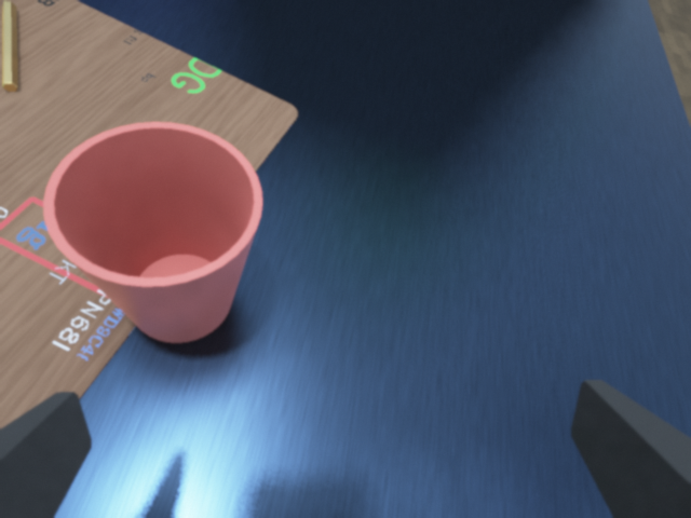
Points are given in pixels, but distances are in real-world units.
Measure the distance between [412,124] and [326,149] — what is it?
0.240 feet

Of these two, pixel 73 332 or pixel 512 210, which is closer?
pixel 73 332

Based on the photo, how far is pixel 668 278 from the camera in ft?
0.999

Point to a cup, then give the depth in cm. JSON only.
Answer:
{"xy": [158, 223], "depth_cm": 20.8}

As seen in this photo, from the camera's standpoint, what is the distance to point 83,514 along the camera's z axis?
0.570 feet

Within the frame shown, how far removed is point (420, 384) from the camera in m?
0.229

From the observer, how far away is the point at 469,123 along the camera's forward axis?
341 millimetres

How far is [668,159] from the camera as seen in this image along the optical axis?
374 mm

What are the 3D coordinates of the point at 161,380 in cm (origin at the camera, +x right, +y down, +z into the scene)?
(-8.3, 5.5, 20.4)

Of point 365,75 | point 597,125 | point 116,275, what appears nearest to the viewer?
point 116,275

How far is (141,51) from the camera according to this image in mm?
303

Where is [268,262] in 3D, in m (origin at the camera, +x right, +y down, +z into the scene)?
(-0.042, 0.002, 0.245)

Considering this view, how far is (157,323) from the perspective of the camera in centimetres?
17.9

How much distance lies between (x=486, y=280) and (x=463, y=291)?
0.74 inches

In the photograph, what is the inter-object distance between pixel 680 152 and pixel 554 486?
0.317 meters

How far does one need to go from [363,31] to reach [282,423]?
1.026ft

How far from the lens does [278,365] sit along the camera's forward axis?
21.9 centimetres
